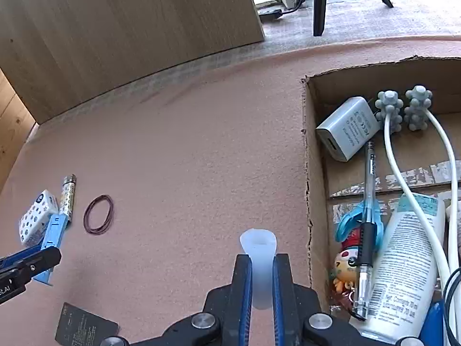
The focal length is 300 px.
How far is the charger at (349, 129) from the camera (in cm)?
24.8
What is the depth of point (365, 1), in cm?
40.3
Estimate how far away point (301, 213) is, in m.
0.247
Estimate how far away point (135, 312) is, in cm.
24.3
